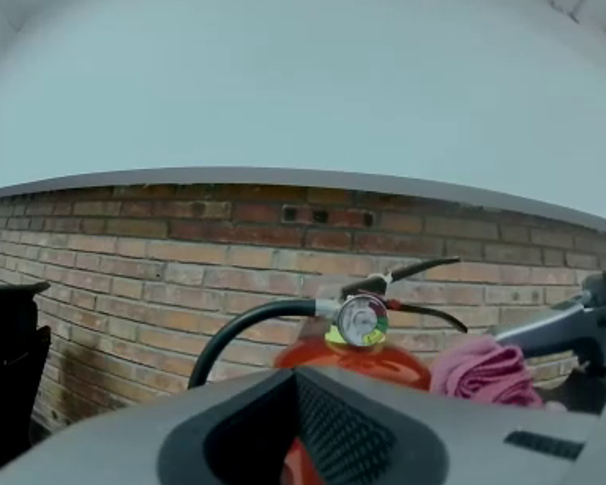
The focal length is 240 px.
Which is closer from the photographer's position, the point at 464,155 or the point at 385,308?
the point at 385,308

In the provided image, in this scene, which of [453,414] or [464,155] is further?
[464,155]

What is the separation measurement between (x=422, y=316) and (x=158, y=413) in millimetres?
606

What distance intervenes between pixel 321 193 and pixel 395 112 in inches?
10.15

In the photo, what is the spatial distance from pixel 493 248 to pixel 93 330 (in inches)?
46.65

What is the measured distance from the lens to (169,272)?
0.58 meters

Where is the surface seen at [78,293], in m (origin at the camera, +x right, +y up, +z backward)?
(-0.710, -0.156, -0.569)

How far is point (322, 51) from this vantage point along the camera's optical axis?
0.50 meters

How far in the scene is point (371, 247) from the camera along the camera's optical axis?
57.7cm

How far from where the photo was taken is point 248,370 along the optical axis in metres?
0.53

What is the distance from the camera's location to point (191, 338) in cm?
54.3

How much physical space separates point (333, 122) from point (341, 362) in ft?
1.52

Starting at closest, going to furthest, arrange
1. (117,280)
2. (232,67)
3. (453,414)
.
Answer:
1. (453,414)
2. (232,67)
3. (117,280)

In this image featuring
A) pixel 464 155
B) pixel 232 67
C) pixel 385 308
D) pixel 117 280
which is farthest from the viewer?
pixel 117 280

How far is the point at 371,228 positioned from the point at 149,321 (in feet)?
2.08

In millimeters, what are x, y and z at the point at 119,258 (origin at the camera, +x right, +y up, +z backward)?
(-534, -43, -586)

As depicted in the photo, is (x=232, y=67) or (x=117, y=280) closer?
(x=232, y=67)

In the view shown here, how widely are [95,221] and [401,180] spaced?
34.45 inches

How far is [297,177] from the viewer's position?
508mm

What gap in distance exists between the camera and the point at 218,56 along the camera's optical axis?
517 millimetres

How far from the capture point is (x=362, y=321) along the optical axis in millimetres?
163

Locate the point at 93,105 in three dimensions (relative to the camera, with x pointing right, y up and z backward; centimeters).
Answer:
(-62.5, 42.3, -51.8)

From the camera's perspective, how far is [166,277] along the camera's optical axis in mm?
574
